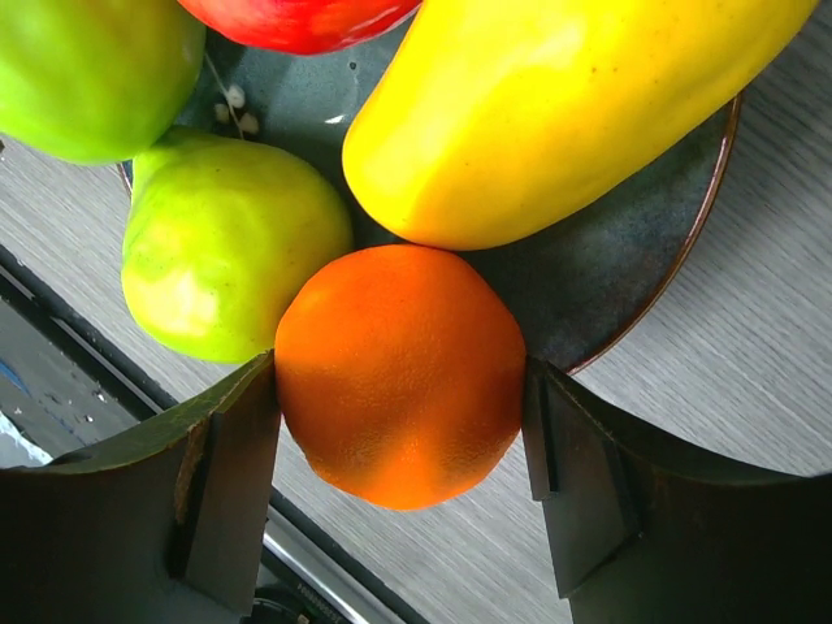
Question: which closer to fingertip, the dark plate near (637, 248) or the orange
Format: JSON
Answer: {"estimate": "orange"}

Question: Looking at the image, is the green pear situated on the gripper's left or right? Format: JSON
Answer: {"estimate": "left"}

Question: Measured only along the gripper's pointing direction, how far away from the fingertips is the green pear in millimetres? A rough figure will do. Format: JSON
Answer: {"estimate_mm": 18}

